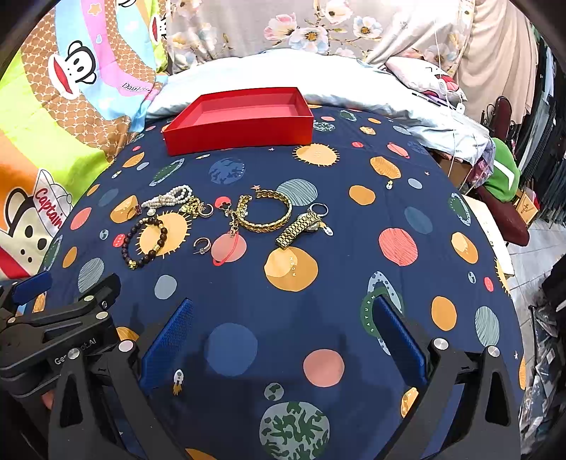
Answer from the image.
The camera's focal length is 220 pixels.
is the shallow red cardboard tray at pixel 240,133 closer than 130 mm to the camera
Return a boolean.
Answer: false
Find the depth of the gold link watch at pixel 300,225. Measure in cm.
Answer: 20.8 cm
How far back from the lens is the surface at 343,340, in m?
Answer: 0.150 m
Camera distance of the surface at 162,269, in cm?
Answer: 18.8 cm
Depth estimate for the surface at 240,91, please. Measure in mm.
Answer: 435 mm
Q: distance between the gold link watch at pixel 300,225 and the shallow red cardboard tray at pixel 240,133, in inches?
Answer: 7.5 in
